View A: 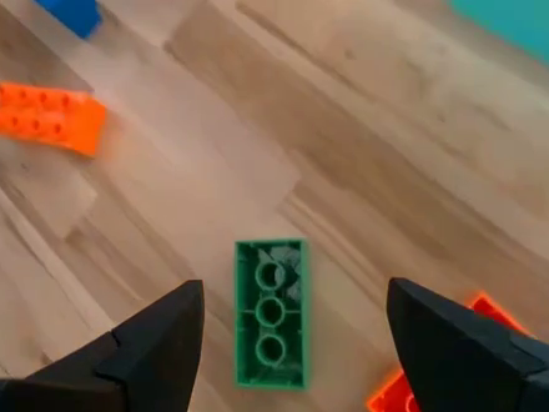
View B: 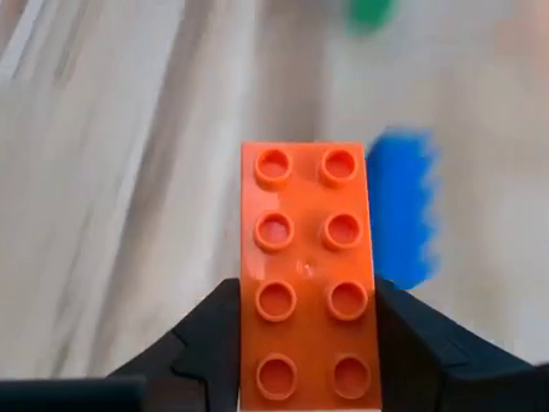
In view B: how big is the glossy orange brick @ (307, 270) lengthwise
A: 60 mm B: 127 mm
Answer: A
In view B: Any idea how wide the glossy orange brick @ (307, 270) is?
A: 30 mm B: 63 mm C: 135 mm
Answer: A
